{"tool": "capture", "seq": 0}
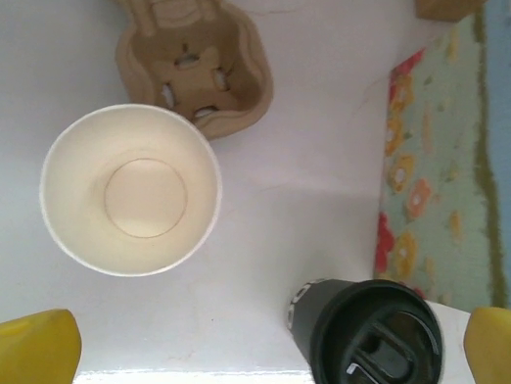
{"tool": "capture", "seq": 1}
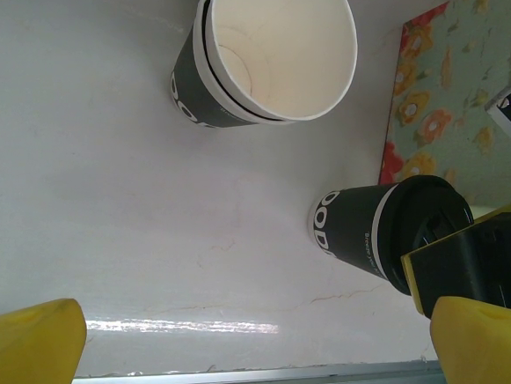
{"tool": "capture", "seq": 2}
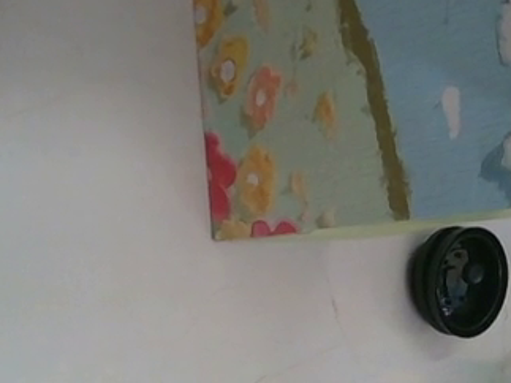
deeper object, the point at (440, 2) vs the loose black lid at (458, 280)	loose black lid at (458, 280)
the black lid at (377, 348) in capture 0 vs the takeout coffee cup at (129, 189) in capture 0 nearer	black lid
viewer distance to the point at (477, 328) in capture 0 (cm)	9
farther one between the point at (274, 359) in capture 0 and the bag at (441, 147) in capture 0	point at (274, 359) in capture 0
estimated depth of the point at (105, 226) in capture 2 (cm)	34
